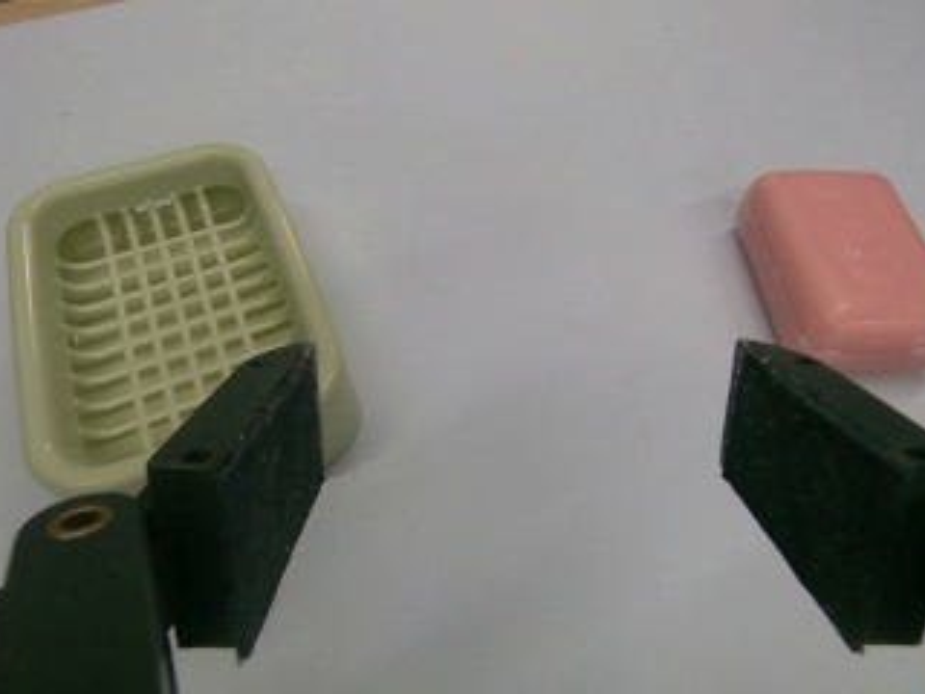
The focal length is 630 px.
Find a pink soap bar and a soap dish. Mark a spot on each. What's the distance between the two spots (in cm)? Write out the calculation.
Pink soap bar: at (865, 307), depth: about 19.8 cm
Soap dish: at (163, 287), depth: about 20.8 cm
Difference in the image plane: about 22.8 cm
Depth difference = 20.8 - 19.8 = 1.0 cm
Total distance = sqrt(difference in the image plane^2 + depth difference^2) = sqrt(22.8^2 + 1.0^2) = 22.8 cm
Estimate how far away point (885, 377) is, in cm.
21.4
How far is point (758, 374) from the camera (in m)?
0.091
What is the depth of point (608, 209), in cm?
25.5
